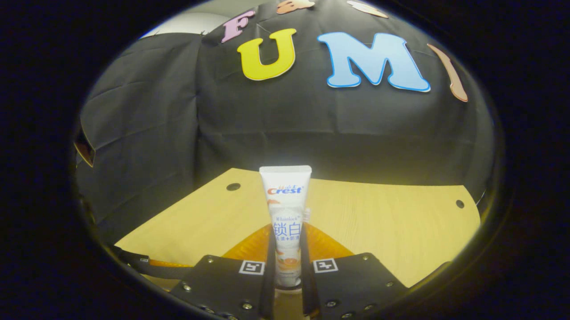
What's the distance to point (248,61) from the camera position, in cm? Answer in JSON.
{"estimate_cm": 49.0}
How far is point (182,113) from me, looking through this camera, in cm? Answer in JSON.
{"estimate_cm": 66.2}
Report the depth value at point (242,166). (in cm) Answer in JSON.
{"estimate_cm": 72.5}
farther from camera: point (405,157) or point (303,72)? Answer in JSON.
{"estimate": "point (303,72)"}
